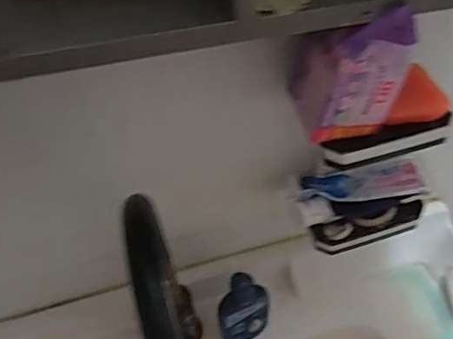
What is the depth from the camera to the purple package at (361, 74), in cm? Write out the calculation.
Edge pixels: (289, 84), (418, 40)
Physical size across the view ≈ 10.9 cm
Size in pixels = √((418 − 289)² + (84 − 40)²) = 136 px
Focal length ≈ 530 px
Distance = focal length × physical size ÷ size in pixels = 530 × 10.9 ÷ 136 = 42.5 cm
